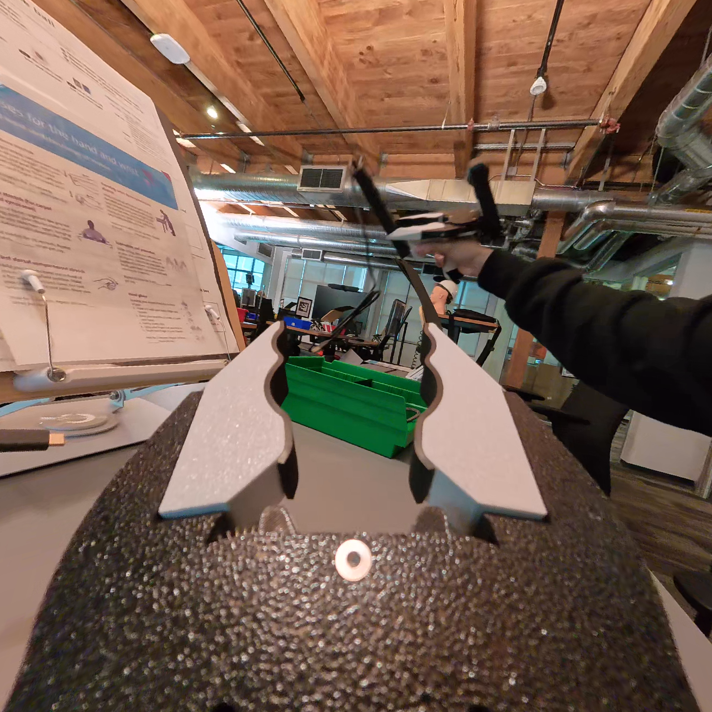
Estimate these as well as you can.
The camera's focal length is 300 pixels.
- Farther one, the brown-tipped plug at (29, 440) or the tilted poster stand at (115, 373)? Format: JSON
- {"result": "tilted poster stand"}
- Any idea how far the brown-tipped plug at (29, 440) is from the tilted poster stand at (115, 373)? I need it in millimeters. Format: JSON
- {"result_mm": 133}
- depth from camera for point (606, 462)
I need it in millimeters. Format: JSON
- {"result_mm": 1056}
